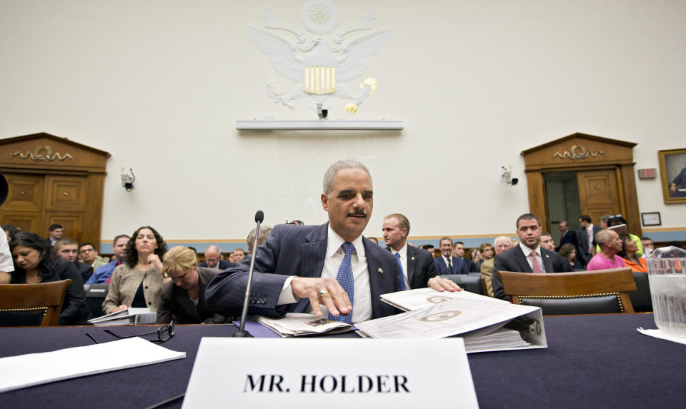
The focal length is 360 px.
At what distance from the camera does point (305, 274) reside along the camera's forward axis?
1337 mm

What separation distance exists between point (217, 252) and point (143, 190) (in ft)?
9.71

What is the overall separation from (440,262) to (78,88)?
24.7ft

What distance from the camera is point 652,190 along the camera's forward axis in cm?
677

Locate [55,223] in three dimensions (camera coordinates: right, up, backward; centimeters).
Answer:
(-514, -35, -643)

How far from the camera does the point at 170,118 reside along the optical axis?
707cm

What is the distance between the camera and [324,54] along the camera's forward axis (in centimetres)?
742

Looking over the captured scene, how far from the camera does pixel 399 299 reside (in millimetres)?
1052

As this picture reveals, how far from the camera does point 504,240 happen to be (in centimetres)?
422

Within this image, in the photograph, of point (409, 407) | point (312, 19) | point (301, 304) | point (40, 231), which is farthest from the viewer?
point (312, 19)

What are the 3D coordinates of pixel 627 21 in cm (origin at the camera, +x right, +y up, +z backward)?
(585, 378, -741)

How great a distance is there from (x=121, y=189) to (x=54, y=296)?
247 inches

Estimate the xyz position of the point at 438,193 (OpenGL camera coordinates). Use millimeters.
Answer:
(1886, 226, -7113)

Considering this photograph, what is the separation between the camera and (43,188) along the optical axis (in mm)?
6590

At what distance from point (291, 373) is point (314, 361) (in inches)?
1.4

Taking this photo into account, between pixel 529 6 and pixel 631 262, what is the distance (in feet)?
21.3

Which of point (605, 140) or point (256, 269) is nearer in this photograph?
point (256, 269)

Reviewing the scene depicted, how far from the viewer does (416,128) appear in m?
7.28

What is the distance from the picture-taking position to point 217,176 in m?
7.00

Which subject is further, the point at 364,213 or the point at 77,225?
the point at 77,225

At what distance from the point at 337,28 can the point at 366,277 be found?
290 inches

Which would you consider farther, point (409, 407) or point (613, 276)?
point (613, 276)

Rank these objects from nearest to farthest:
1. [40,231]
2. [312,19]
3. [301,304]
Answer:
[301,304] < [40,231] < [312,19]
